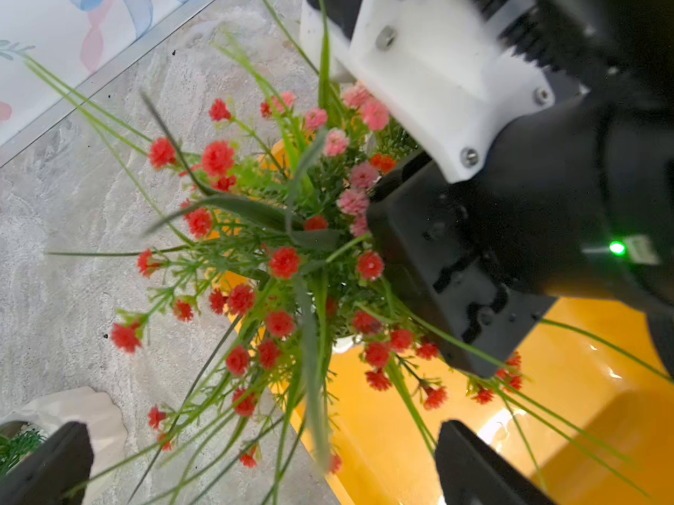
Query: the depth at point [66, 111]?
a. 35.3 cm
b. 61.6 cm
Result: a
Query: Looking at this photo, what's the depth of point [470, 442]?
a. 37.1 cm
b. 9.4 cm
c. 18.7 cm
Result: b
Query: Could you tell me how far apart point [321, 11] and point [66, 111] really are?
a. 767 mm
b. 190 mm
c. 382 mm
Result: c
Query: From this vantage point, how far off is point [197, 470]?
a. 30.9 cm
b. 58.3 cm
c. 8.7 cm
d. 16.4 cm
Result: a
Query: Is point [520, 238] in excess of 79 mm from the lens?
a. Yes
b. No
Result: a
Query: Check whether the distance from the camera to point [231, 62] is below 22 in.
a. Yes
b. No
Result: a
